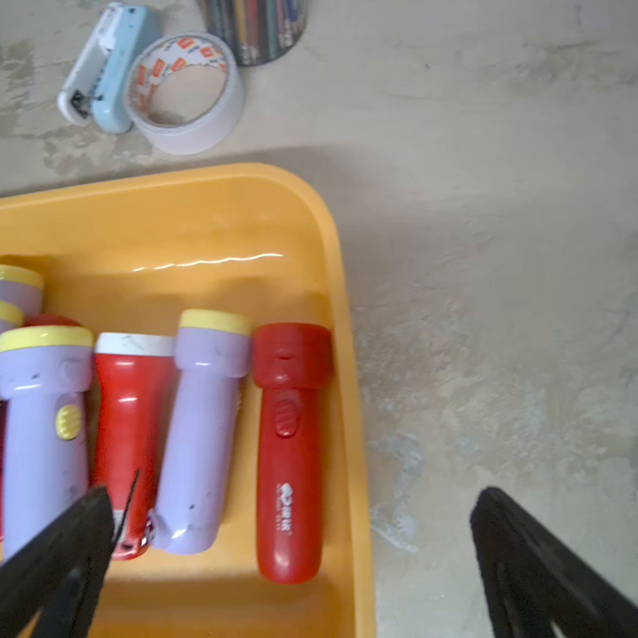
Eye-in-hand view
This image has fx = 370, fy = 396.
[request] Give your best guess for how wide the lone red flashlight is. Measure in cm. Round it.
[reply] Approx. 3 centimetres.
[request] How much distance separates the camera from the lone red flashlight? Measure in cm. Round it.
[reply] Approx. 19 centimetres.
